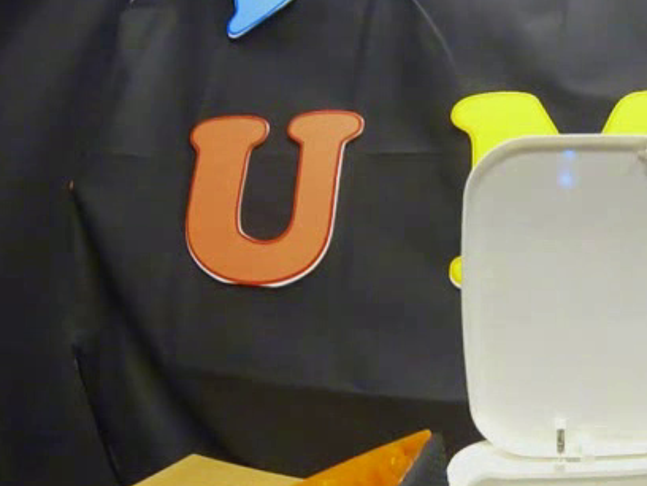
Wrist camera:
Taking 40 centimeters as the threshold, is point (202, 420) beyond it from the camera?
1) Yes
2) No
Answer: 1
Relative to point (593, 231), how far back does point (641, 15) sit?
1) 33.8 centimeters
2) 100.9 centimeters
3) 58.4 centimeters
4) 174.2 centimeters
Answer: 1
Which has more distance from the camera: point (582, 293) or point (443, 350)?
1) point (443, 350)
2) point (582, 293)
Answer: 1
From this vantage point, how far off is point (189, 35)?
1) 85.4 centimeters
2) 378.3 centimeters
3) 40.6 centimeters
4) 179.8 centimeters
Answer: 1
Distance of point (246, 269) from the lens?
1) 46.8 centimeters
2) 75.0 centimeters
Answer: 2
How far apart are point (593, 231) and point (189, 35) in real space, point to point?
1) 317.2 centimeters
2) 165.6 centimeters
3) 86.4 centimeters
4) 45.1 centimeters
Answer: 3
